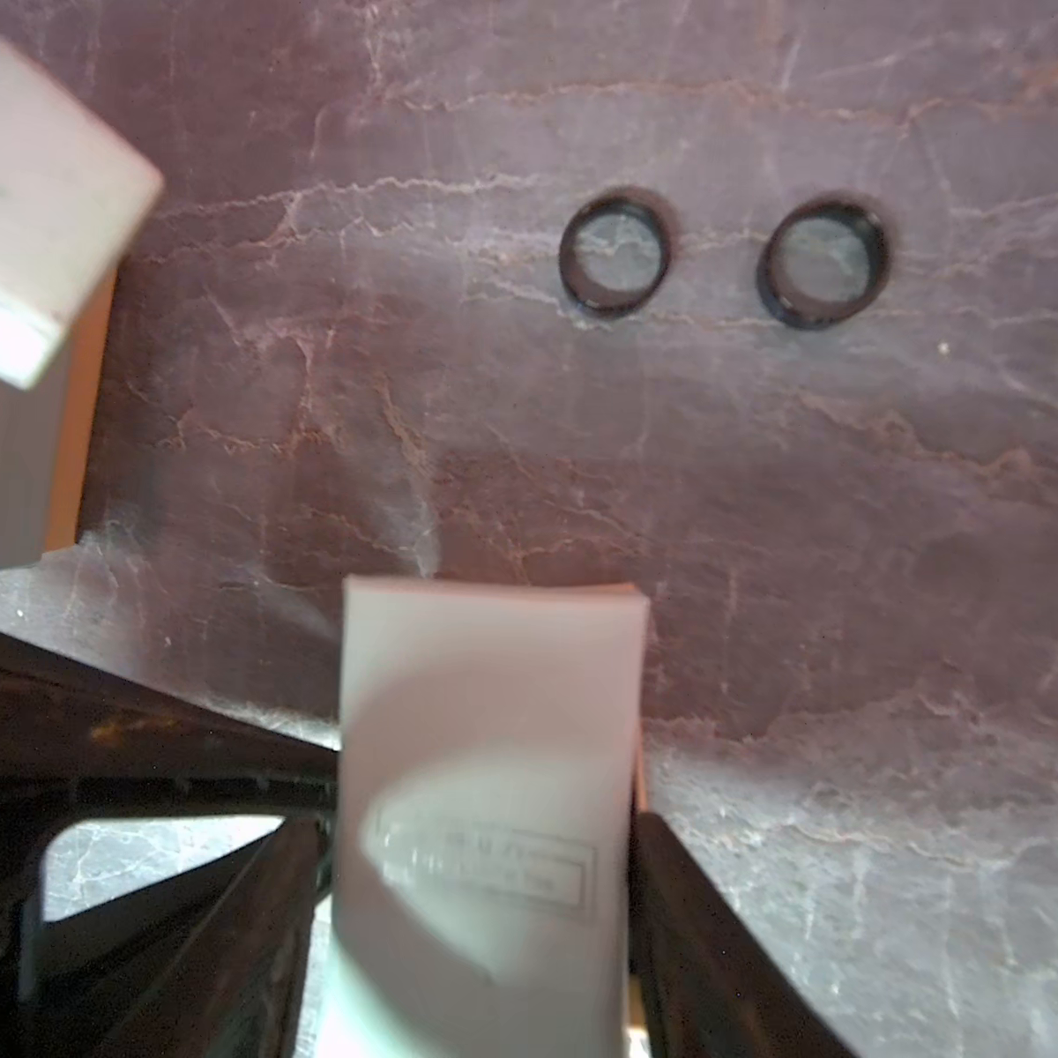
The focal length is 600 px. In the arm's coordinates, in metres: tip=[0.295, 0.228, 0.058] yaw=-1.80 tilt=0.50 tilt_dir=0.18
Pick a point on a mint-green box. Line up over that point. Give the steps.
Mint-green box: at (487, 823)
Where the gripper would land: (463, 856)
Gap right in the image ≈ 0.004 m
Gap up in the image ≈ 0.007 m
Image right, in the arm's axes = (cos(yaw), sin(yaw)) = (cos(-1.80), sin(-1.80)) = (-0.227, -0.974)
Image up, in the arm's axes = (-sin(yaw), cos(yaw)) = (0.974, -0.227)
Move = gap right × image right + gap up × image up = 0.004 × (-0.227, -0.974) + 0.007 × (0.974, -0.227) = (0.006, -0.005) m
Goal = tip + move = (0.295, 0.228) + (0.006, -0.005) = (0.301, 0.223) m
Length of the move = √(0.006² + (-0.005)²) = 0.008 m
Lined up already (within 0.02 m)? 0.008 < 0.02, so yes
